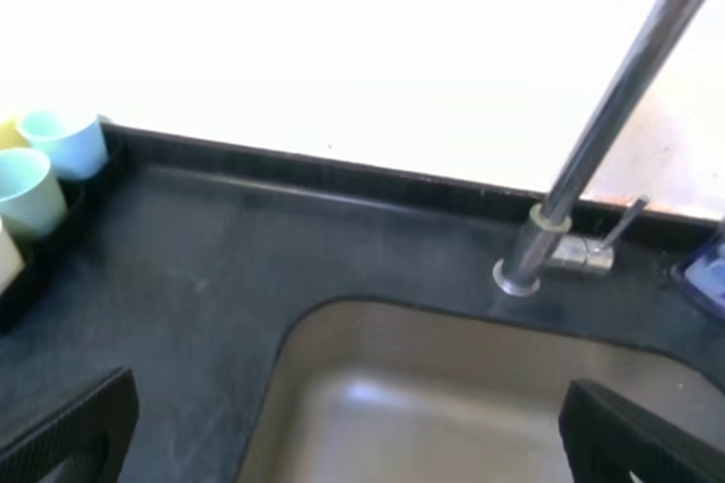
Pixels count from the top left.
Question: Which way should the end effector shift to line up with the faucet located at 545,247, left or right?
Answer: right

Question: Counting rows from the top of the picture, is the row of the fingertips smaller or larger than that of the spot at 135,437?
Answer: smaller

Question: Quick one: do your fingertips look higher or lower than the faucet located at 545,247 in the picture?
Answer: lower

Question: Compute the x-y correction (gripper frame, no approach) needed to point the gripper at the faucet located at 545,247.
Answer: right 17.3cm, then down 12.2cm

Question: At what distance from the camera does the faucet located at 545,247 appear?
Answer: about 40.9cm

